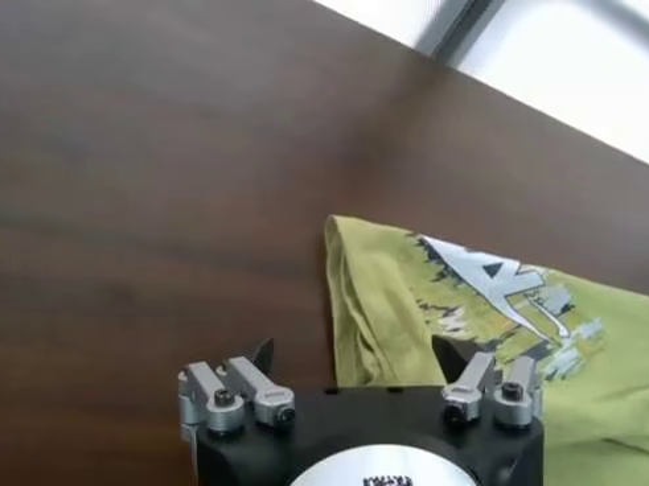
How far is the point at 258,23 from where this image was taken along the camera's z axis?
368mm

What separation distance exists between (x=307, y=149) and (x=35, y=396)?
219 mm

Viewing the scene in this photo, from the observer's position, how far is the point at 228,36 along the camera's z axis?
1.113 ft

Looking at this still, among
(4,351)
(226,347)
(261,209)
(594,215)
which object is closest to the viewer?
(4,351)

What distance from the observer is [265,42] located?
1.177 feet

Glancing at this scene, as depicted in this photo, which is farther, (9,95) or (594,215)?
(594,215)

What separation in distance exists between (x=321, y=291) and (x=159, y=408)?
10.9 centimetres

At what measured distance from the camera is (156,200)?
238 millimetres

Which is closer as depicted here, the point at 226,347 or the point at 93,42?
the point at 226,347

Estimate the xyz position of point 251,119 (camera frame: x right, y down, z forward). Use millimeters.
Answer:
(-51, -86, 305)

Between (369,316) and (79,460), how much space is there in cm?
14.7

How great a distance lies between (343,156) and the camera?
1.092 ft

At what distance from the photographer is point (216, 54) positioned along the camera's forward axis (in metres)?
0.32

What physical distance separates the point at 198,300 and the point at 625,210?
56.5cm

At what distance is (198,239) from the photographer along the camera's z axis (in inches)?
9.39

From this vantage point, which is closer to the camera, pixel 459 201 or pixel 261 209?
pixel 261 209

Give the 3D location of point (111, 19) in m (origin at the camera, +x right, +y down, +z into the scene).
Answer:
(-0.140, -0.148, 0.290)

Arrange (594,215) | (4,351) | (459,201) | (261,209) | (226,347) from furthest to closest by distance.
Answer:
(594,215)
(459,201)
(261,209)
(226,347)
(4,351)

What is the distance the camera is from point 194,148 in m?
0.27

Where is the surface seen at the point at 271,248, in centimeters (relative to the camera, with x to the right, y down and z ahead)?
(-3.1, 0.4, 25.9)

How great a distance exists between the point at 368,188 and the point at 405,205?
34 mm

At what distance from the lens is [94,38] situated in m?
0.28

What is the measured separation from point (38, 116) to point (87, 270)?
92 mm
